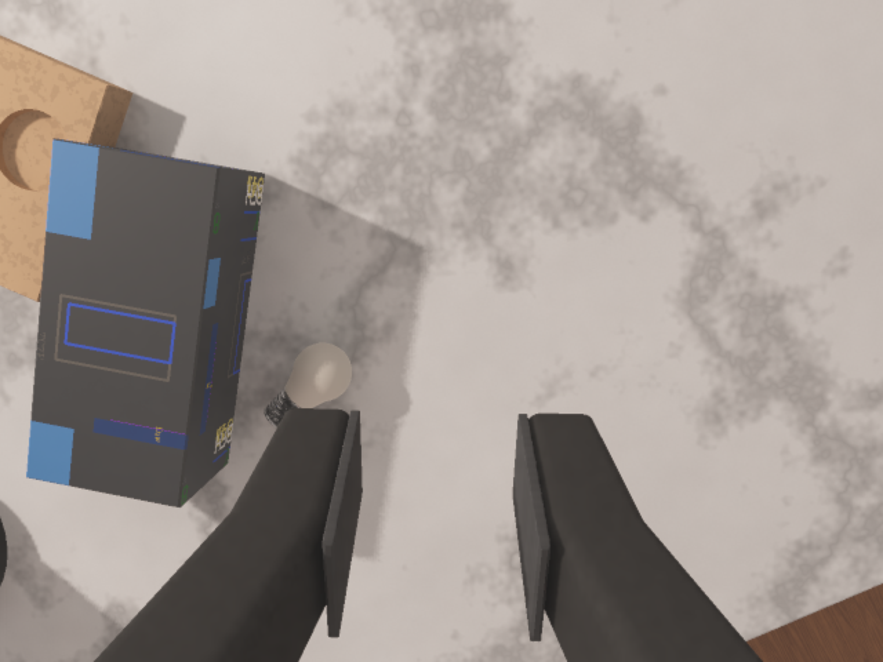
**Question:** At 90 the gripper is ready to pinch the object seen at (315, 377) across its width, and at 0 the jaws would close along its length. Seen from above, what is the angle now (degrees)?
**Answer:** 47°.

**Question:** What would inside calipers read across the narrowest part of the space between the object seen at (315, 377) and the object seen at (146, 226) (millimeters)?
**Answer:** 16 millimetres.

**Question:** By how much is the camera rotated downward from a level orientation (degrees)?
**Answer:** 80°.

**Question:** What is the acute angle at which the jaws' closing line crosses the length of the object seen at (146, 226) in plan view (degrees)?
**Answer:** 81°.

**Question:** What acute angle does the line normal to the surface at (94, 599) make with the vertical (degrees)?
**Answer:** 0°.

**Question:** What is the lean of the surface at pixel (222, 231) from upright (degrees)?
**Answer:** 0°.

